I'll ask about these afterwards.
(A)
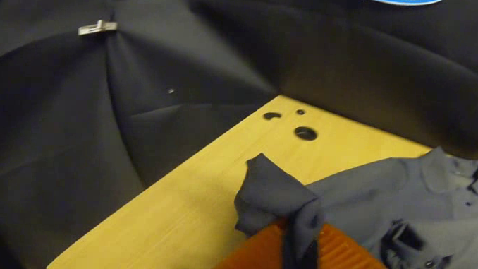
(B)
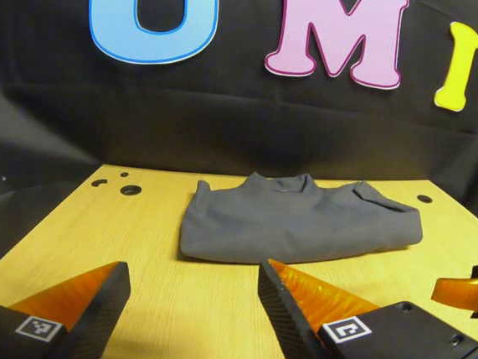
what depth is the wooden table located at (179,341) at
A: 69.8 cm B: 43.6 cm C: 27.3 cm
C
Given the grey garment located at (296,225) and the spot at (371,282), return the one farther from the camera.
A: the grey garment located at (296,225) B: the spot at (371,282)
A
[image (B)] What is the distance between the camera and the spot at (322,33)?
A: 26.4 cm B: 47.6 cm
B
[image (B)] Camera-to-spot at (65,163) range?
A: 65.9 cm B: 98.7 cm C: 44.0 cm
A
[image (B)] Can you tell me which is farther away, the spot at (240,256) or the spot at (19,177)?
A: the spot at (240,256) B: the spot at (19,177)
B
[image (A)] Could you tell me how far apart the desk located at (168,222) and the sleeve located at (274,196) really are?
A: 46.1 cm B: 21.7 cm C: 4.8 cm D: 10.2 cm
B
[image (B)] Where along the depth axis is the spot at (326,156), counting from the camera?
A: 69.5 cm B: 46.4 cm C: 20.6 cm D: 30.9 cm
A
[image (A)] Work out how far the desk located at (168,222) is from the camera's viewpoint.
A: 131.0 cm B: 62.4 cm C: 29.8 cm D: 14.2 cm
C
